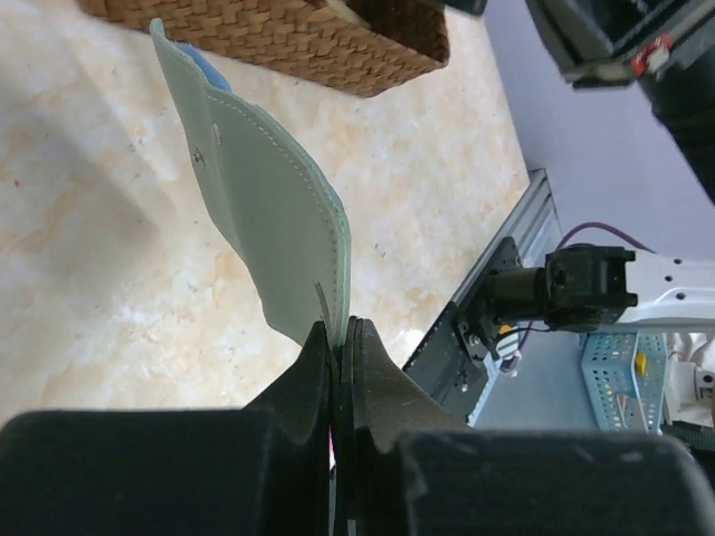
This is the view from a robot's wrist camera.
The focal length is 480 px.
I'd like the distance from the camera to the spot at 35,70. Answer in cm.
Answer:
22.9 centimetres.
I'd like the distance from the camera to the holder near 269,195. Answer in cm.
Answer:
14.5 centimetres.
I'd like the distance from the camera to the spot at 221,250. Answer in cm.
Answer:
30.5 centimetres.
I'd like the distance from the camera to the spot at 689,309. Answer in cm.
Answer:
46.1 centimetres.
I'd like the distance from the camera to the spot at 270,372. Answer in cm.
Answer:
32.8 centimetres.
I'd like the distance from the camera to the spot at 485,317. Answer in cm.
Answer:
55.2 centimetres.
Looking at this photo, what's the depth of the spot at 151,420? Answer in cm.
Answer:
3.4 centimetres.
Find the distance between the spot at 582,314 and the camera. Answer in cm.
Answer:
49.2 centimetres.
